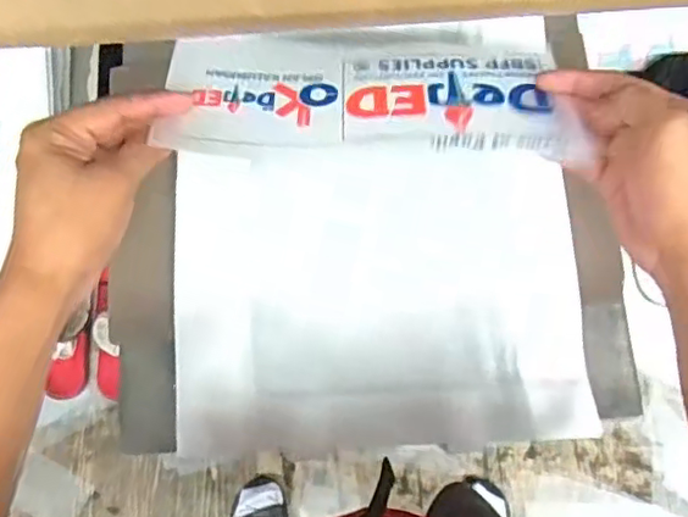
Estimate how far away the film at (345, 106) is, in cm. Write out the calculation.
Edges: (151, 132), (594, 146)
Real size ≈ 28.1 cm
Size in the image = sqrt((594 - 151)^2 + (146 - 132)^2) = 443 px
Focal length ≈ 710 px
Depth = focal length * real size / size in the image = 710 * 28.1 / 443 = 45.0 cm
